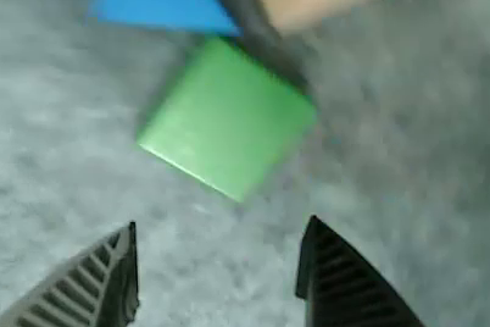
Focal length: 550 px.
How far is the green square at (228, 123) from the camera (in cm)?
15.9
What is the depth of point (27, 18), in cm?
13.9
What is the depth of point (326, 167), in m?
0.168
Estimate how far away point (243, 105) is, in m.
0.154
